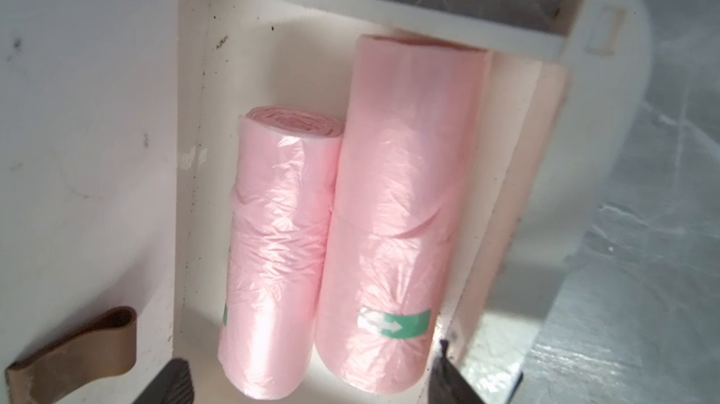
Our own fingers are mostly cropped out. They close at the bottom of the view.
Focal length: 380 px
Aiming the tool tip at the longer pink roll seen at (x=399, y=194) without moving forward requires 3.1 cm to the right and 2.0 cm up.
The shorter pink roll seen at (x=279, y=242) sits 7.0 cm from the gripper's fingertips.
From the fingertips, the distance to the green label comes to 6.1 cm.
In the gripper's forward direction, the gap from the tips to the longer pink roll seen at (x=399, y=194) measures 5.1 cm.
